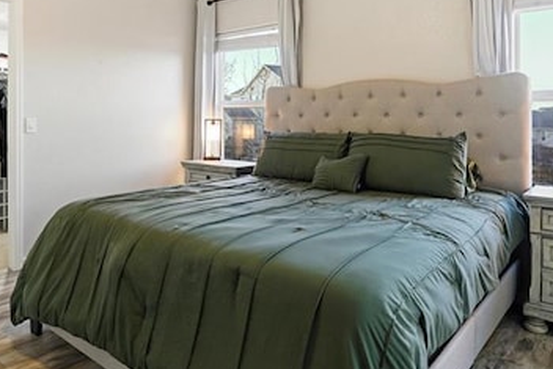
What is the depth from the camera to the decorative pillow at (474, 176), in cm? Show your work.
Opposite edges: (471, 159), (472, 192)
Physical size parallel to the image plane ≈ 22.0 cm
Size in pixels = √((472 − 471)² + (192 − 159)²) = 33 px
Focal length ≈ 440 px
Depth = focal length × physical size / size in pixels = 440 × 22.0 / 33 = 293.3 cm
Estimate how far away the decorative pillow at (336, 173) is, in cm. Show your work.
Opposite edges: (313, 173), (363, 173)
Physical size parallel to the image plane ≈ 33.0 cm
Size in pixels = 363 − 313 = 50 px
Depth = focal length × physical size / size in pixels = 440 × 33.0 / 50 = 290.4 cm
